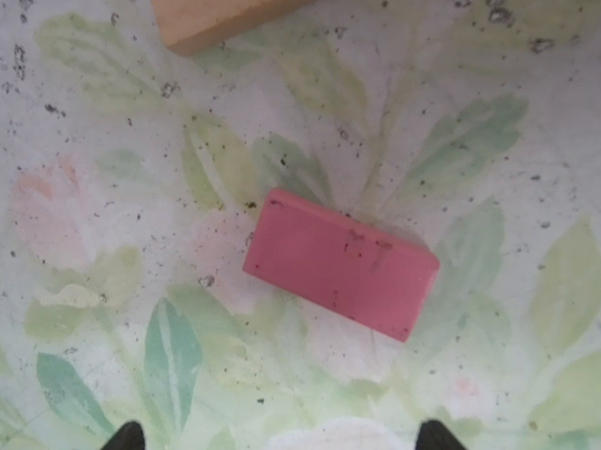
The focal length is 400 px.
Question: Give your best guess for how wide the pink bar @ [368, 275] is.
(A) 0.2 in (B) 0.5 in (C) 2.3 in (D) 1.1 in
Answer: D

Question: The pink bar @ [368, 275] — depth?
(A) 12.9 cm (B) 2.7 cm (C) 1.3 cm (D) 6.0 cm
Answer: A

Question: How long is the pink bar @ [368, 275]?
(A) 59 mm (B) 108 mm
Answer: A

